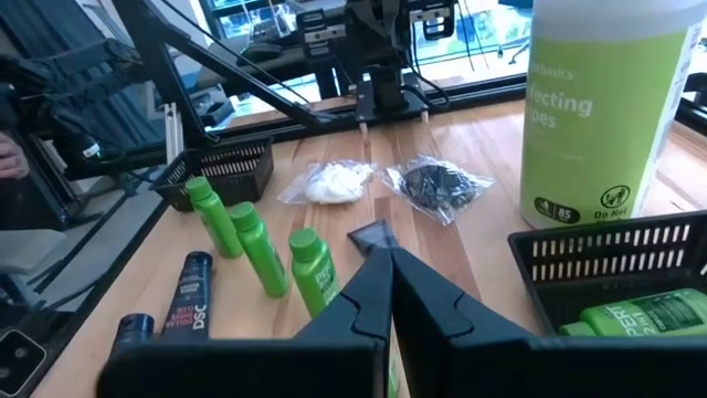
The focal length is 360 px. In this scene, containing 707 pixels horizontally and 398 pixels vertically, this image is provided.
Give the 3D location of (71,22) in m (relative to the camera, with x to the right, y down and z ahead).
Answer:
(-1.970, -1.199, 2.405)

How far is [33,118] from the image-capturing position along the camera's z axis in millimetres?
613

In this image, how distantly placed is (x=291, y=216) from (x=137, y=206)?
7.649ft

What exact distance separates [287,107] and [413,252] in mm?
378

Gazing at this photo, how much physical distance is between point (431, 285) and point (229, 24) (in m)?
3.966

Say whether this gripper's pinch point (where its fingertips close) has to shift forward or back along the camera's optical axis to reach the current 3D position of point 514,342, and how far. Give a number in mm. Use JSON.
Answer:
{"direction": "back", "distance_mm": 71}

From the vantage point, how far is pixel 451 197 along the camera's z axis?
0.415 metres

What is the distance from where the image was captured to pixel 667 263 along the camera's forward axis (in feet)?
0.924

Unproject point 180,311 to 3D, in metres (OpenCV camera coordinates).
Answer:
(-0.172, 0.106, 0.338)

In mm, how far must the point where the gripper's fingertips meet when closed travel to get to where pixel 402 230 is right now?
288

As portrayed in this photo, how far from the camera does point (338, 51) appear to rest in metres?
0.450

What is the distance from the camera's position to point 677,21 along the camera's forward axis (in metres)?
0.215

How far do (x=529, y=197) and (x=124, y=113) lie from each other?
3.042 metres

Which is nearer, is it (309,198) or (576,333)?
(576,333)

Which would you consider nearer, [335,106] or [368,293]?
[368,293]

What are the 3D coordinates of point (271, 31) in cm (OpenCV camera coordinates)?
(-27.5, -51.4, 109.0)

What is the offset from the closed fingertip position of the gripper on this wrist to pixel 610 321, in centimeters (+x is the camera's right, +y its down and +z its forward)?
(15.5, 6.2, 12.6)

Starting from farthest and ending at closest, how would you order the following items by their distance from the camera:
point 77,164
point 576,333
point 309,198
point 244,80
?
point 77,164
point 244,80
point 309,198
point 576,333

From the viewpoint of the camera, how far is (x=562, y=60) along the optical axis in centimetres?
25.5

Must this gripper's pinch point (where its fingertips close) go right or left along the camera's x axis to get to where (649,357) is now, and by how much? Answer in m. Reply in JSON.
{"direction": "right", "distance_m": 0.018}

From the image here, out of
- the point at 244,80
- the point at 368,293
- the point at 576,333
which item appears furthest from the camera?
the point at 244,80

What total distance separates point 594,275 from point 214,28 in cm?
387.5

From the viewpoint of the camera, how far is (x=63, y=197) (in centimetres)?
234.3

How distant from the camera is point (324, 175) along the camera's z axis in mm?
471

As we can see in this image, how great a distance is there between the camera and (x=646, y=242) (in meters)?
0.276

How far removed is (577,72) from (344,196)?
0.272 m

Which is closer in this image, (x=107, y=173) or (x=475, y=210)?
(x=475, y=210)
